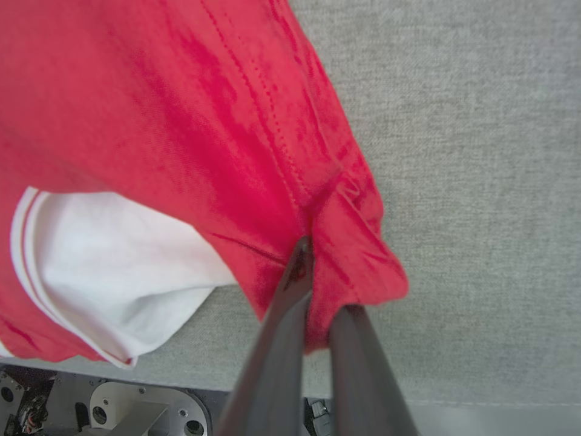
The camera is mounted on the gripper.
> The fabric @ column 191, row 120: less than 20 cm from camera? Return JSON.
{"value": true}
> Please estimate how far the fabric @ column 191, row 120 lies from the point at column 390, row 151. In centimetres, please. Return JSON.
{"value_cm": 7.1}
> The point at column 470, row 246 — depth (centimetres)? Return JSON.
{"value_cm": 10.8}
